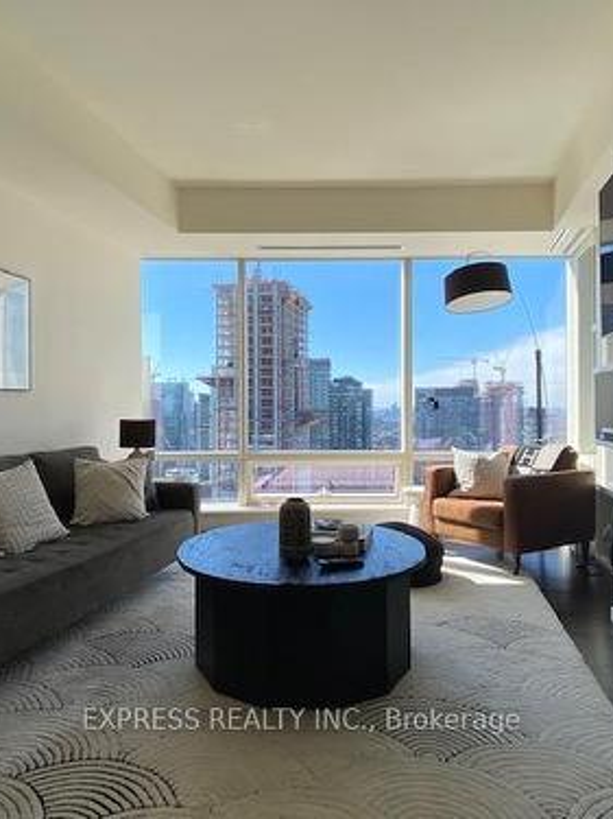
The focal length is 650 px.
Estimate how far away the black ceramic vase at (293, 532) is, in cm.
286.3
